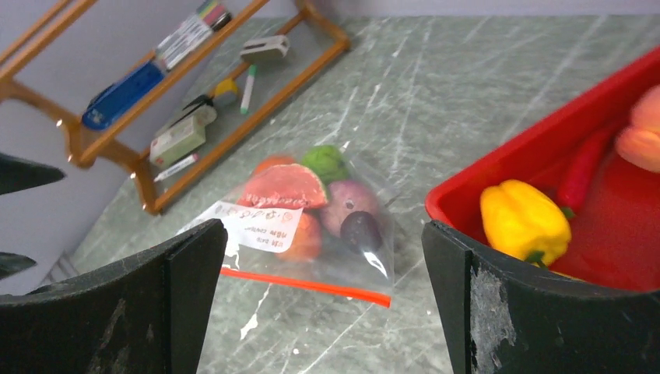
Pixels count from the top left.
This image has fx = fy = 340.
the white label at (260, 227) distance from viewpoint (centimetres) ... 36.7
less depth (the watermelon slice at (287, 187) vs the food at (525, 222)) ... food
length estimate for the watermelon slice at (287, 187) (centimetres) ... 9.9
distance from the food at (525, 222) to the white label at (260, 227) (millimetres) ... 264
